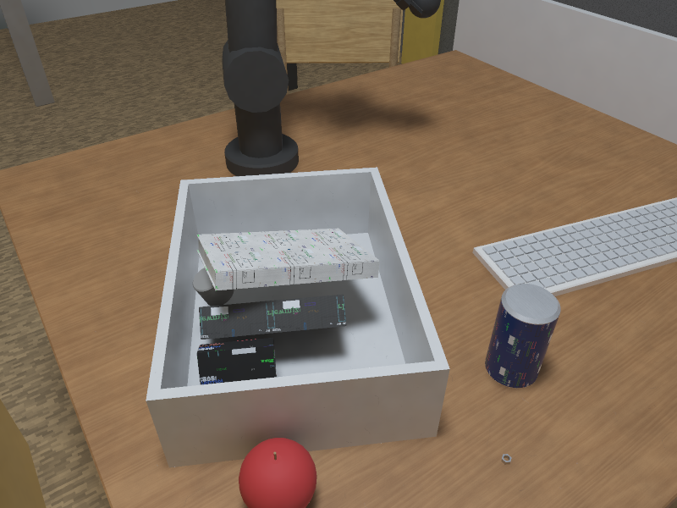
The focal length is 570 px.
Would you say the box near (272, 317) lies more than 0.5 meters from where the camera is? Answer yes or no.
yes
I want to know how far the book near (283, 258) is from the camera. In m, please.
around 0.688 meters
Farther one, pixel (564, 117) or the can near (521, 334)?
pixel (564, 117)
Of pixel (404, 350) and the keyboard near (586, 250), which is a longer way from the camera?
the keyboard near (586, 250)
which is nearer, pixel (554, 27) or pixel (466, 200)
pixel (466, 200)
